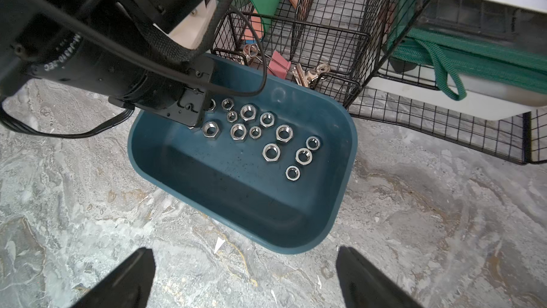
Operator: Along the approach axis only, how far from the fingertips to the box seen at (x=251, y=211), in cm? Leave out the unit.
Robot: 13.4
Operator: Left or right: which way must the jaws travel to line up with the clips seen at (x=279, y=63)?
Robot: right
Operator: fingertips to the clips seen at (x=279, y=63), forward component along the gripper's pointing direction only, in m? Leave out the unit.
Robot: 0.256
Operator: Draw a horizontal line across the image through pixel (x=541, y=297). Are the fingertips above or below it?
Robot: above
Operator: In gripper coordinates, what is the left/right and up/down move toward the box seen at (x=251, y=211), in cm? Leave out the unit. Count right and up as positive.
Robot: (0.3, -10.3)
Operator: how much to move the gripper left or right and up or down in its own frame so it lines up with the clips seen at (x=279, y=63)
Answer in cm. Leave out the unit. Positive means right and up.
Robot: (4.4, 5.3)
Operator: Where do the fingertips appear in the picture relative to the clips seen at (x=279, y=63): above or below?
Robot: below
